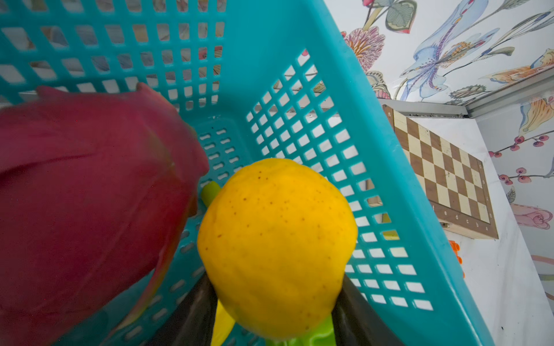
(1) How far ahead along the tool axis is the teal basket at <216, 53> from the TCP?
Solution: approximately 8.8 centimeters
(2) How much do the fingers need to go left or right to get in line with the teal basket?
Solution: left 3.7 centimeters
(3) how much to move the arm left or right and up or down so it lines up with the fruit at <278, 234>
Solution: right 0.2 centimeters, then up 3.7 centimeters
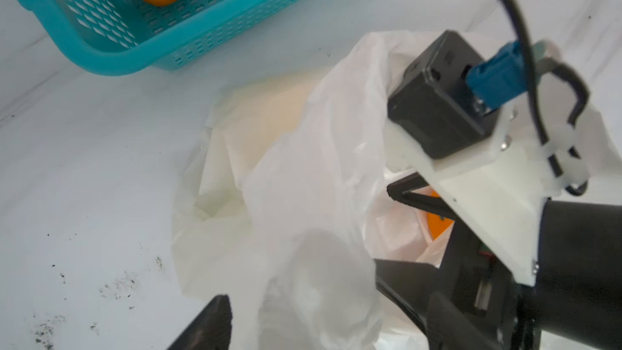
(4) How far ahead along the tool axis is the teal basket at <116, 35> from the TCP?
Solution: approximately 19.0 centimeters
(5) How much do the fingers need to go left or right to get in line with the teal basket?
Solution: left 17.2 centimeters
